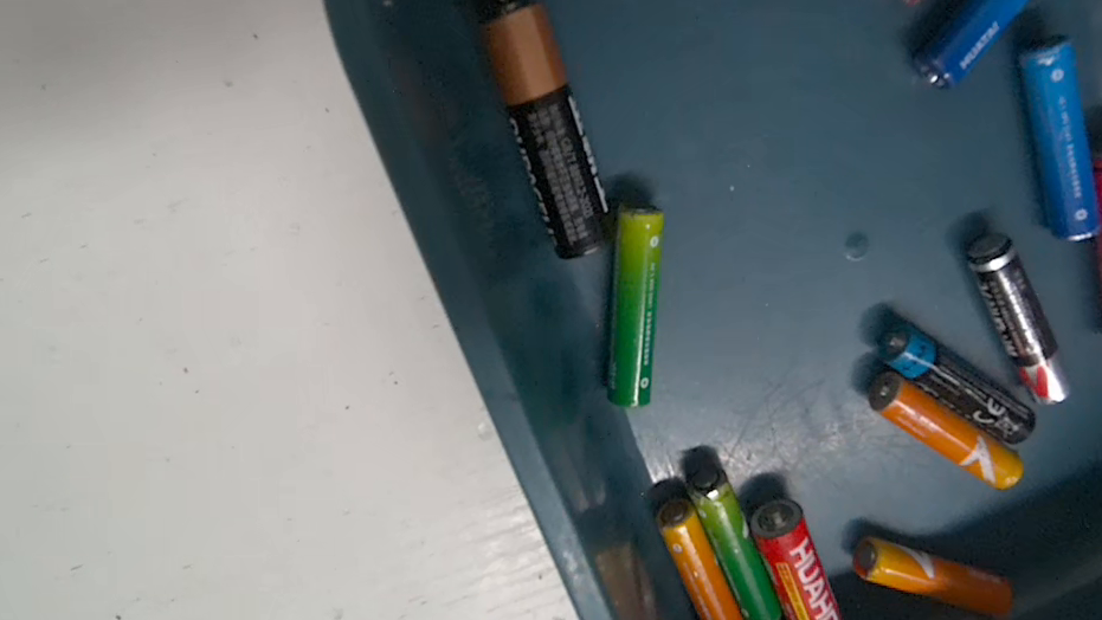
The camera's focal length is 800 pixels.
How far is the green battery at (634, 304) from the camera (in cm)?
17.0
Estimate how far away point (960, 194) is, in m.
0.19
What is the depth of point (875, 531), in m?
0.21
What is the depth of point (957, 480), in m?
0.21
